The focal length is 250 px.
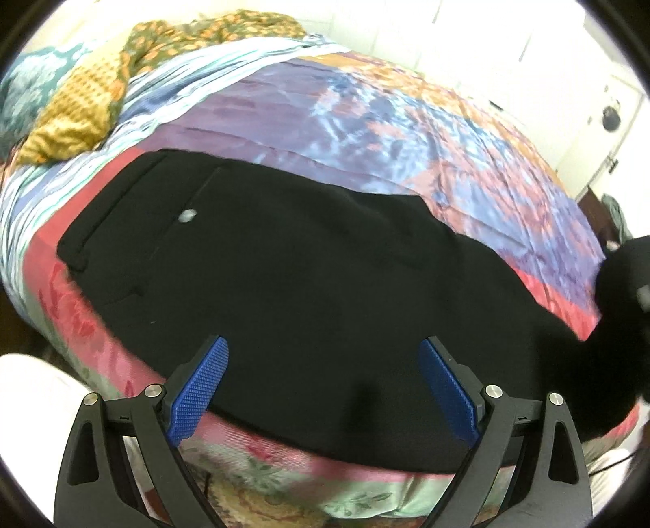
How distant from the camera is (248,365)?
0.139 m

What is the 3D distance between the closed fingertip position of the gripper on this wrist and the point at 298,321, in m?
0.035

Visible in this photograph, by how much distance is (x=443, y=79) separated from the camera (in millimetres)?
1491

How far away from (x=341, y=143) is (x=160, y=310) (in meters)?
0.335

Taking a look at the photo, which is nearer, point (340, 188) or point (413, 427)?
point (413, 427)

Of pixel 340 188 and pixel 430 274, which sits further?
pixel 340 188

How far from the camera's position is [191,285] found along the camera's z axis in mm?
157

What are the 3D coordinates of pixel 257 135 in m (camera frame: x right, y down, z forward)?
(-0.091, -0.189, 0.315)

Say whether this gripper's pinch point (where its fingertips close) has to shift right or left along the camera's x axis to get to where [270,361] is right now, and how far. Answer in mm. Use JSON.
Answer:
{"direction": "left", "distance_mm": 31}

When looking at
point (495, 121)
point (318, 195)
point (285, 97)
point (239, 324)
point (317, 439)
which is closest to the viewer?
point (317, 439)

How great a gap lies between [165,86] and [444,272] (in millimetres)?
615

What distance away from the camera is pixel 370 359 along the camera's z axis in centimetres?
15.7

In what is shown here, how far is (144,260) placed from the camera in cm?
15.1

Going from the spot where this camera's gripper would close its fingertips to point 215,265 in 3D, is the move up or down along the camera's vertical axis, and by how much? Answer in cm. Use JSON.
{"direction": "up", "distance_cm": 3.7}

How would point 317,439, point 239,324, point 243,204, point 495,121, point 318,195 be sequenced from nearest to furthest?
point 317,439 < point 239,324 < point 243,204 < point 318,195 < point 495,121

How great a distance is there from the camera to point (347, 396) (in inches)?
5.52

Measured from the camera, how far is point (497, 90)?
133.5 cm

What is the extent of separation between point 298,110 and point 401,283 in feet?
1.181

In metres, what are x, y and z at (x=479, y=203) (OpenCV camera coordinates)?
(0.267, -0.108, 0.351)

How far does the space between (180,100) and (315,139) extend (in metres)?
0.302

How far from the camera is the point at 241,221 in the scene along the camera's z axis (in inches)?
7.49

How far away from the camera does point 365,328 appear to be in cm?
16.9

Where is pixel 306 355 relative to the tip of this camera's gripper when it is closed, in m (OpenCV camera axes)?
(-0.009, 0.020, 0.020)

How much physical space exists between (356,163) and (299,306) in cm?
24.7

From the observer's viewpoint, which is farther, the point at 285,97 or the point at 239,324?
the point at 285,97

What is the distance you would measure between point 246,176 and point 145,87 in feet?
1.457

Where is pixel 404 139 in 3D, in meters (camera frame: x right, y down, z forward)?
(0.155, -0.239, 0.404)
